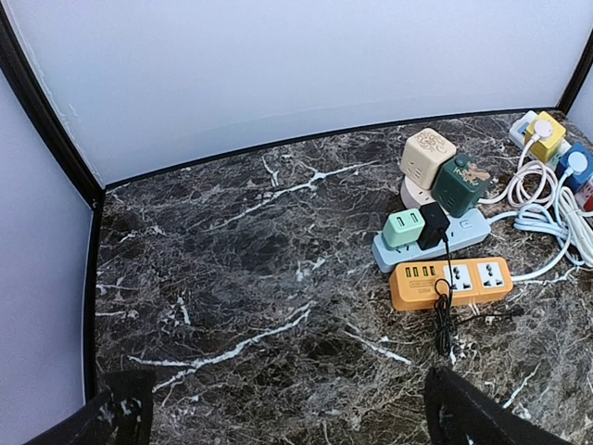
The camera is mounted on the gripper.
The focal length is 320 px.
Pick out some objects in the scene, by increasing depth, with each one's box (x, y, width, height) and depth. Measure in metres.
- black cable: [434, 231, 21, 125]; 0.311 m
- black power adapter: [417, 202, 32, 48]; 0.330 m
- orange power strip: [389, 257, 124, 54]; 0.332 m
- mint green charger: [382, 209, 43, 41]; 0.333 m
- dark green cube: [431, 154, 60, 64]; 0.350 m
- beige cube: [399, 128, 58, 62]; 0.378 m
- light blue power strip: [372, 209, 118, 64]; 0.380 m
- white round power strip: [400, 176, 35, 34]; 0.414 m
- yellow cube adapter: [524, 111, 42, 52]; 0.424 m
- white cable: [479, 131, 79, 78]; 0.443 m

